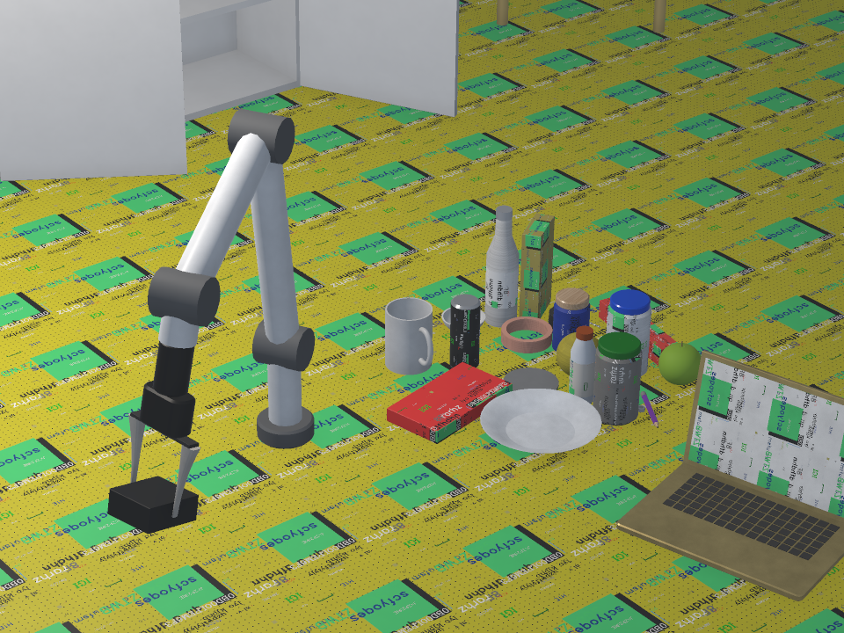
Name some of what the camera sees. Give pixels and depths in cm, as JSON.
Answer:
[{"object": "can", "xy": [465, 331], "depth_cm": 394.5}, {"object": "bottle", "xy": [583, 364], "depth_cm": 385.7}]

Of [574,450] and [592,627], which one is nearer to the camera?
[592,627]

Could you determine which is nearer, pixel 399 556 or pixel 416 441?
pixel 399 556

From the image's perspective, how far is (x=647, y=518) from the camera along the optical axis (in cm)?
357.8

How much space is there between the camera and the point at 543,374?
3977 millimetres

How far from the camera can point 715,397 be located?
3654 mm

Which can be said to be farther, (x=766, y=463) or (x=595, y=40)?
(x=595, y=40)

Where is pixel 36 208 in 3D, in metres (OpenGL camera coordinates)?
(-0.785, 0.219, -4.532)

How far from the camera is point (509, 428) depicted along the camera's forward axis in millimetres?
3821

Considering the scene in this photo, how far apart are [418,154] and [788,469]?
56.79 inches

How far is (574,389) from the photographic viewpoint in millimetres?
3888

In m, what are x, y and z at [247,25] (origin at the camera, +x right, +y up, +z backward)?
(-0.405, 0.674, -5.157)

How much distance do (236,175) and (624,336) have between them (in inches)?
31.78

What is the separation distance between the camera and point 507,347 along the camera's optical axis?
406.3 cm

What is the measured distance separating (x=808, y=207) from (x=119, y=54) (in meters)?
1.445

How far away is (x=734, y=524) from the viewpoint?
3565mm

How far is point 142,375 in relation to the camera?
3.967 m

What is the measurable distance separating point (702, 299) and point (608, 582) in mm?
936
